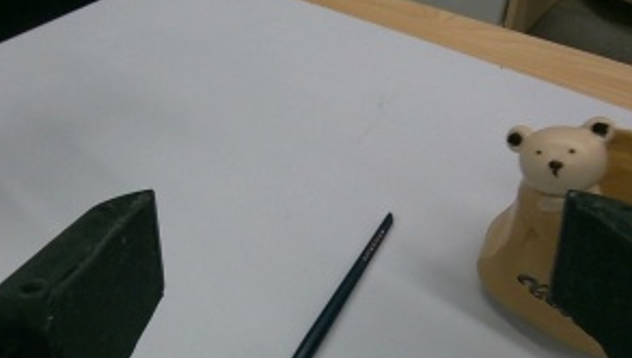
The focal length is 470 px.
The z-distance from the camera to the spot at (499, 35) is 44.2 centimetres.
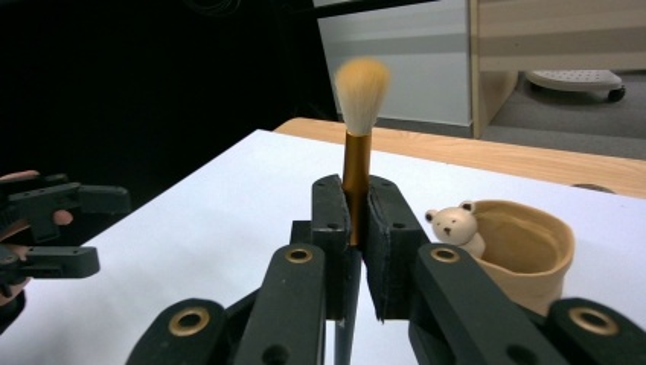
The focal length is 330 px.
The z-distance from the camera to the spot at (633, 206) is 30.1 centimetres.
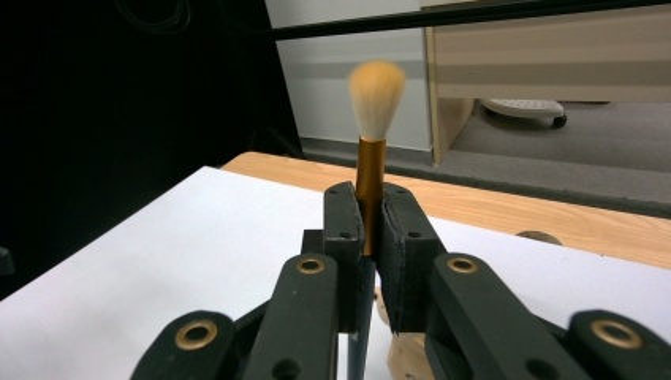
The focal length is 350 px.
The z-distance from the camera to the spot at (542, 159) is 147.3 centimetres.
